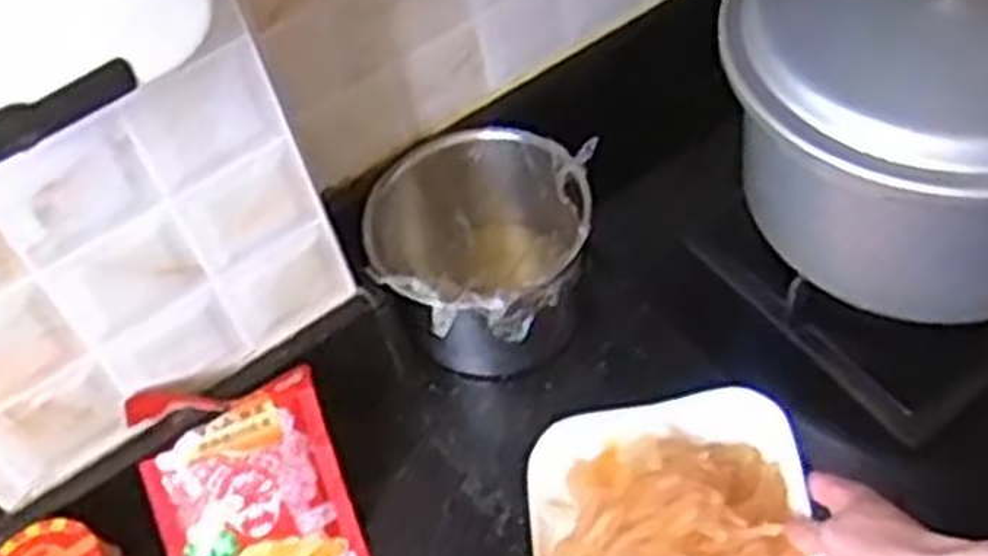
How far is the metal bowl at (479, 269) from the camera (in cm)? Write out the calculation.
Endpoints: (482, 126), (482, 380)
True span ≈ 18.2 cm
Apparent span = 380 − 126 = 254 px
Focal length ≈ 1160 px
Distance from the camera = focal length × true span / apparent span = 1160 × 18.2 / 254 = 83.1 cm
